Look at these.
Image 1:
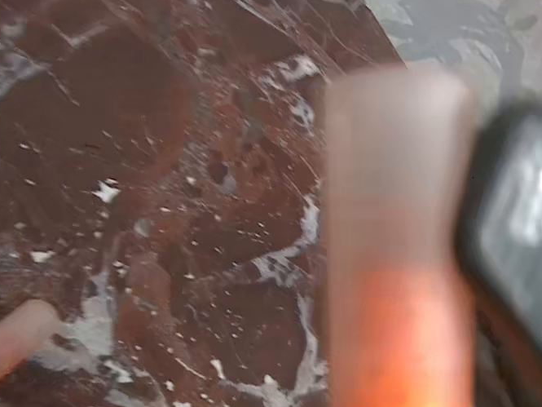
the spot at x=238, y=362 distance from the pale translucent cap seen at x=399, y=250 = 258 millimeters
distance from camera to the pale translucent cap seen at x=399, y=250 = 48 millimeters
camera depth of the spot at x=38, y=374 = 242 millimeters
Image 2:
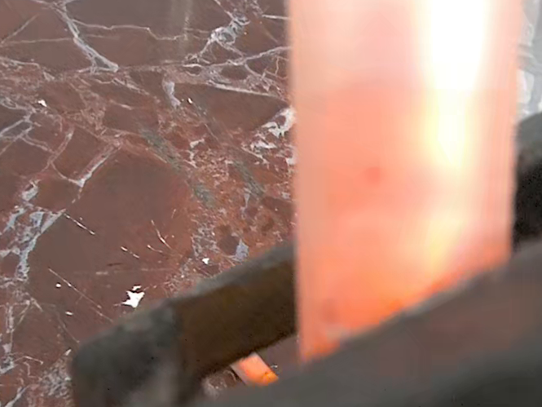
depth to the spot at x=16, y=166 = 392 millimeters
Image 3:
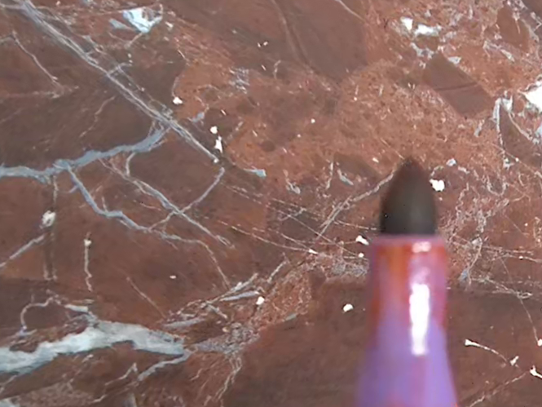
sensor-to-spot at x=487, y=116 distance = 240 millimeters
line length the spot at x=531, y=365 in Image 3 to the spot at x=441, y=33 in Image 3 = 145 millimeters
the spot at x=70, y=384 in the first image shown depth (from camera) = 245 millimeters
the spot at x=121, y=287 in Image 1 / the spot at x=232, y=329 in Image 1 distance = 58 millimeters
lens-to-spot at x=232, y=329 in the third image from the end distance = 302 millimeters
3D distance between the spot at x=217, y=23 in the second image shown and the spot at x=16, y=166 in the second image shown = 265 millimeters
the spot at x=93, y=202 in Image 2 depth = 386 millimeters
